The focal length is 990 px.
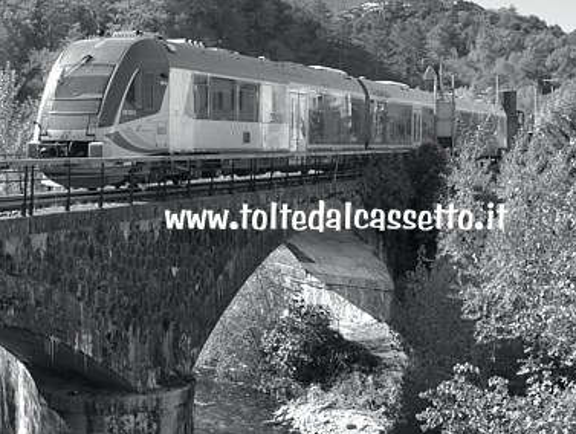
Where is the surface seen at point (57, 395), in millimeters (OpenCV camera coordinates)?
(-4056, 3113, 17828)

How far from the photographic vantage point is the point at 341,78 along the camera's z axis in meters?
31.8

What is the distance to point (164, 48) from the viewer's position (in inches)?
802

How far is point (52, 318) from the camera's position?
1564cm

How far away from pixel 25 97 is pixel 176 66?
116 ft

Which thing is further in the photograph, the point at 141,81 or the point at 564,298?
the point at 141,81

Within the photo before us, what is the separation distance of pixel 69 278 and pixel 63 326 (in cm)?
75

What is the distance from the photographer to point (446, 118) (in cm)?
4291

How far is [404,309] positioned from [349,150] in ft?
21.5

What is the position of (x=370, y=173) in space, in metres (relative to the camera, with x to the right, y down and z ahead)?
(2.61, -1.38, 31.34)

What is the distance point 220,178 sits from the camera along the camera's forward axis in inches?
1051

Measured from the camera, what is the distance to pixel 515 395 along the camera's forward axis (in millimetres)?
18553

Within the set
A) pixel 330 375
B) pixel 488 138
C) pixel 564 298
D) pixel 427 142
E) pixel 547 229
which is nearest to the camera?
pixel 564 298

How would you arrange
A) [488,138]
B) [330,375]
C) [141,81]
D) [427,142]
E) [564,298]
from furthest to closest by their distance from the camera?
[488,138] → [427,142] → [330,375] → [141,81] → [564,298]

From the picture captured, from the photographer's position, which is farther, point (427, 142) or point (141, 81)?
point (427, 142)

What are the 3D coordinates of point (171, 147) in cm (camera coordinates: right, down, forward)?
(-240, -144, 2052)

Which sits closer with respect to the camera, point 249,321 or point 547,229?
point 547,229

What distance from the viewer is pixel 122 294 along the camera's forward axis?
17572 mm

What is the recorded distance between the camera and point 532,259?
55.4 ft

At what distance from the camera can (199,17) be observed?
73222 mm

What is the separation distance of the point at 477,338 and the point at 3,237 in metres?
8.41

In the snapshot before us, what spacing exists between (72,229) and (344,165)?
15.0m

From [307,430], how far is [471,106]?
24.9m
